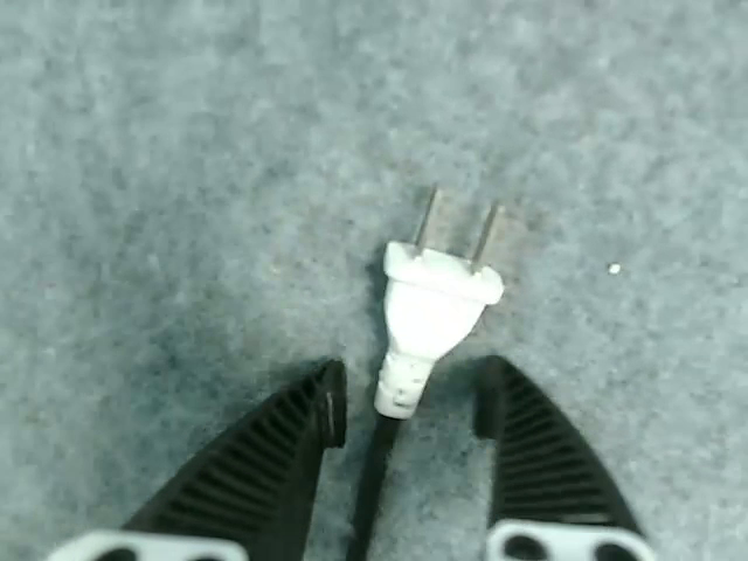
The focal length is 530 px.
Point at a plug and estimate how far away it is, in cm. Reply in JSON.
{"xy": [437, 297], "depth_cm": 11.5}
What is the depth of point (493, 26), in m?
0.108
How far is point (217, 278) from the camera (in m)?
0.134
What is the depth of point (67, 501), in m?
0.162
